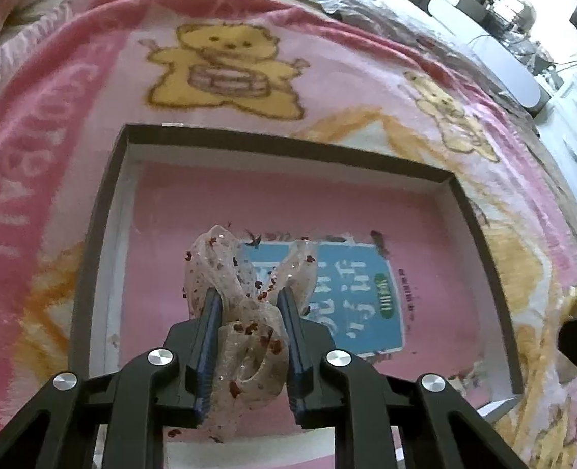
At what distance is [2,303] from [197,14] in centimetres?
43.7

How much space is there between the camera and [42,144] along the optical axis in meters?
0.189

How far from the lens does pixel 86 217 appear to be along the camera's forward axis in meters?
0.180

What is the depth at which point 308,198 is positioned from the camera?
0.809 feet

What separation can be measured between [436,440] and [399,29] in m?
0.810

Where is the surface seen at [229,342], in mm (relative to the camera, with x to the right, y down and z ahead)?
(-19, 36, 98)

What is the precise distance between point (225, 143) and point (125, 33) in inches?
9.86

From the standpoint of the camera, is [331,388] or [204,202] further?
[204,202]

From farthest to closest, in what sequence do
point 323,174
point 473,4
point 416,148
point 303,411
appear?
1. point 473,4
2. point 416,148
3. point 323,174
4. point 303,411

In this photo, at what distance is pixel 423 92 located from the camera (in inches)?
18.25

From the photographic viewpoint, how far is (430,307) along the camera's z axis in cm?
23.4

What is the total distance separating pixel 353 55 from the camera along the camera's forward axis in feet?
1.436

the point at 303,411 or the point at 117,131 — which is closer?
the point at 303,411

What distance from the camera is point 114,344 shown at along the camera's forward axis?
0.486 ft

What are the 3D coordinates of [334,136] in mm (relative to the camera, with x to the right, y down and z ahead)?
(49, -99, 306)

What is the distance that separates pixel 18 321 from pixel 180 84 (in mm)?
254

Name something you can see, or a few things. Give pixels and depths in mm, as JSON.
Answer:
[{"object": "pink floor", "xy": [167, 217], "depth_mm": 200}]

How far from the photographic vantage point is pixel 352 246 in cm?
23.5
